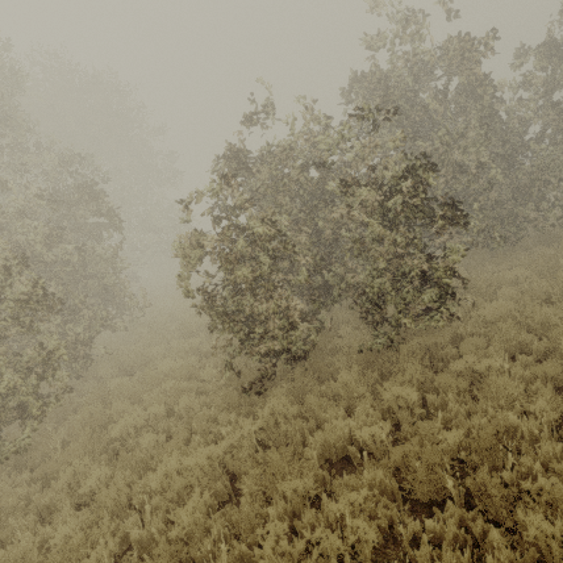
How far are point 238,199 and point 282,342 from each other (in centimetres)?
250

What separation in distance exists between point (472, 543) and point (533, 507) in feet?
2.27

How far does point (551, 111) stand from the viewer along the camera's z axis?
1189cm

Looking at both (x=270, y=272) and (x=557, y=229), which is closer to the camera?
(x=270, y=272)

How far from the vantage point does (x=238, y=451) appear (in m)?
6.16

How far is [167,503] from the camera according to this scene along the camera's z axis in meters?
5.43

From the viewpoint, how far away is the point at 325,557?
4.05 metres

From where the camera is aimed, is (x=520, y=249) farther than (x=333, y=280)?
Yes

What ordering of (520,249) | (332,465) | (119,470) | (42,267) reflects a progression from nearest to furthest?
1. (332,465)
2. (119,470)
3. (42,267)
4. (520,249)

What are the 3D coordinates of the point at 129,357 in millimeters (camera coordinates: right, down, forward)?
(-4180, 2088, 11759)

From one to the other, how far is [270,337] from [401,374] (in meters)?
2.29

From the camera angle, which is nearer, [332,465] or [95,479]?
[332,465]

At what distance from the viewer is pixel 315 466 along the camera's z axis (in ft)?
17.5

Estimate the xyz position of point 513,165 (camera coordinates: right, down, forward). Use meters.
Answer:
(6.88, -3.44, 12.24)

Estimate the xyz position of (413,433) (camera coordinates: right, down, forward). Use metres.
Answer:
(1.69, 1.94, 5.33)

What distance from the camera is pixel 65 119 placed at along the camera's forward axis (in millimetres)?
25230

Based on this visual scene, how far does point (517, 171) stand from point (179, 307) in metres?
12.9

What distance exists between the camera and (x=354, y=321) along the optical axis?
9.96 metres

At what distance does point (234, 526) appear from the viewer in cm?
501

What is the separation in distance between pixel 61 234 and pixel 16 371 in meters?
4.44

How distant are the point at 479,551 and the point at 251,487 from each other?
96.8 inches

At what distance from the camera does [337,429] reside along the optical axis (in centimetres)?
601

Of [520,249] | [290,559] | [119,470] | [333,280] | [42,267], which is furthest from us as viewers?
[520,249]
